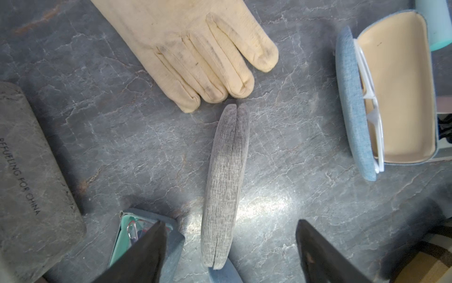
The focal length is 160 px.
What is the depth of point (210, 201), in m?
0.145
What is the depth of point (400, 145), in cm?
18.4
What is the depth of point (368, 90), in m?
0.167
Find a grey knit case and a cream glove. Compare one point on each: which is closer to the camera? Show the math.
Grey knit case: pixel (229, 148), depth ≈ 14.1 cm
Cream glove: pixel (184, 37), depth ≈ 17.2 cm
Comparison: 14.1 < 17.2
Closer: grey knit case
